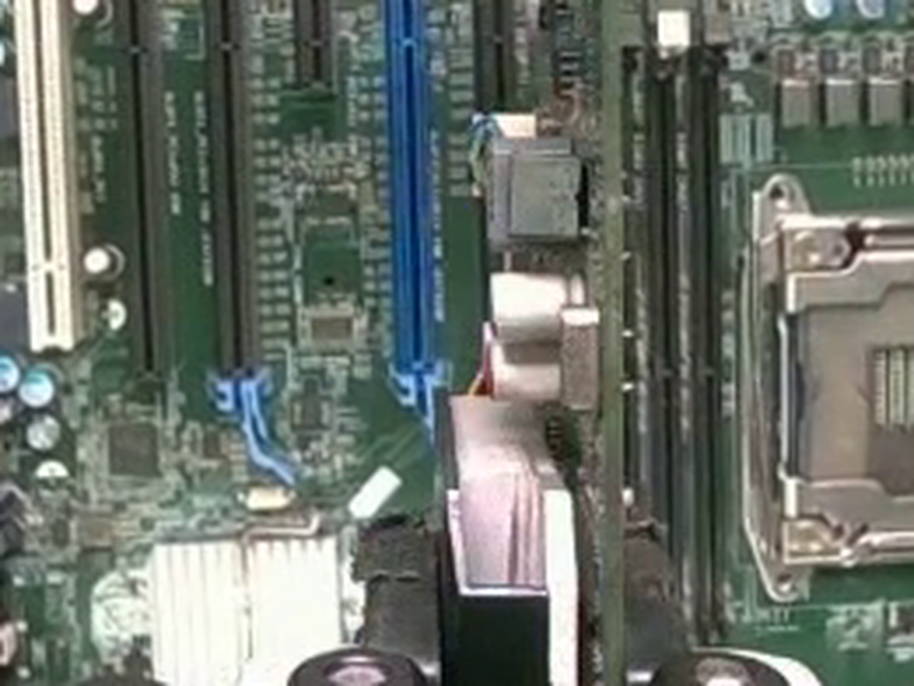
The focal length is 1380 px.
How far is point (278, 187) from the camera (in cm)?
31.8
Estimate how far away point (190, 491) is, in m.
0.321
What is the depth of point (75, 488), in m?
0.320
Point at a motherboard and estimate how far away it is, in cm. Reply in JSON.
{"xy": [260, 92], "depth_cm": 31.7}
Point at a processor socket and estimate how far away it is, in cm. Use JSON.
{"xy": [898, 397], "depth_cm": 32.6}
